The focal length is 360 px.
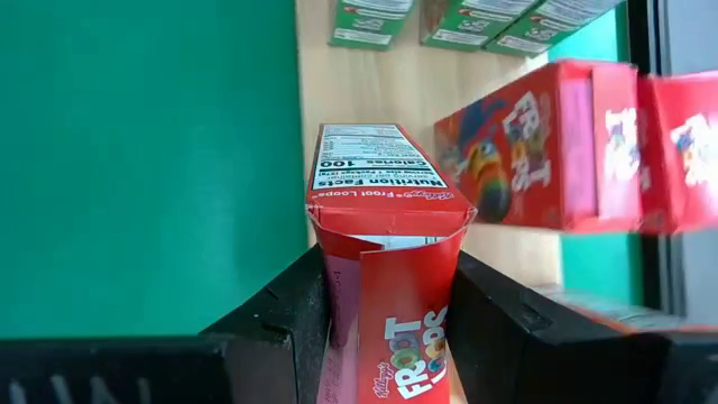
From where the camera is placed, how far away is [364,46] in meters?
0.25

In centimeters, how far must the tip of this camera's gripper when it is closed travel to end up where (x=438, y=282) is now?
2.5

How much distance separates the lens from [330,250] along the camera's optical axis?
3.41 inches

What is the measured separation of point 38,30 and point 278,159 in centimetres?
19.0

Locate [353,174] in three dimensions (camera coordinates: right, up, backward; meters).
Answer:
(-0.001, 0.009, -0.108)

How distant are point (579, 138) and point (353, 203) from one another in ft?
0.38

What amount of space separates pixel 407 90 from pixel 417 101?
11mm

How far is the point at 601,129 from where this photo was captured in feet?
0.49

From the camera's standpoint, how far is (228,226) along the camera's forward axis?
28.2 cm

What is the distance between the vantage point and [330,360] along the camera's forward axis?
0.312 feet

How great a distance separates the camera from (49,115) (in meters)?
0.26

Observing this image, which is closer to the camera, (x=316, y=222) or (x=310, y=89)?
(x=316, y=222)

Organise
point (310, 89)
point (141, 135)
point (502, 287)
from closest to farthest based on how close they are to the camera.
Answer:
point (502, 287), point (310, 89), point (141, 135)

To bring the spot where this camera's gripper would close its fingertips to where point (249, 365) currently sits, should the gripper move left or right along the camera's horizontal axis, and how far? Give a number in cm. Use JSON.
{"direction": "left", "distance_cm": 2.2}

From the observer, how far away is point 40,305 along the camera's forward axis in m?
0.26

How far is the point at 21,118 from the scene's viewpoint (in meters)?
0.26

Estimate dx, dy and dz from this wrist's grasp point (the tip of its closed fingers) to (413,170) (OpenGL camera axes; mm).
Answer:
(6, 29, -3)

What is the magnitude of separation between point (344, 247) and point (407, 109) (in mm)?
199

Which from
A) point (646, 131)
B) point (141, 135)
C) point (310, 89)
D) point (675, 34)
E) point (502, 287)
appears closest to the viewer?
point (502, 287)

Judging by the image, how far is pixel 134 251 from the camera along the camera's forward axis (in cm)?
26.8

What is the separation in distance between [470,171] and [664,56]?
0.929 feet

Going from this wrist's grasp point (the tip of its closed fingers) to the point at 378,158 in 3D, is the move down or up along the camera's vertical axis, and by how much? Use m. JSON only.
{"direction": "up", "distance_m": 0.033}

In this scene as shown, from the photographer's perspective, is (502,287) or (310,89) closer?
(502,287)

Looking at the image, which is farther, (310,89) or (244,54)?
(244,54)

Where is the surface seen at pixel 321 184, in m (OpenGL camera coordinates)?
(-0.010, 0.005, -0.100)

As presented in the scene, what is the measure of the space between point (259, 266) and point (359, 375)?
8.22 inches

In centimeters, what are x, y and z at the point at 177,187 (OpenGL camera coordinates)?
(-13.5, 1.2, -27.5)
